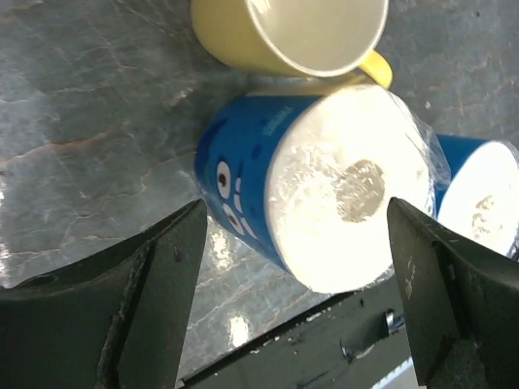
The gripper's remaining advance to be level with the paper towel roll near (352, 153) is 4.3 centimeters.
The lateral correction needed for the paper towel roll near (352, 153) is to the right.
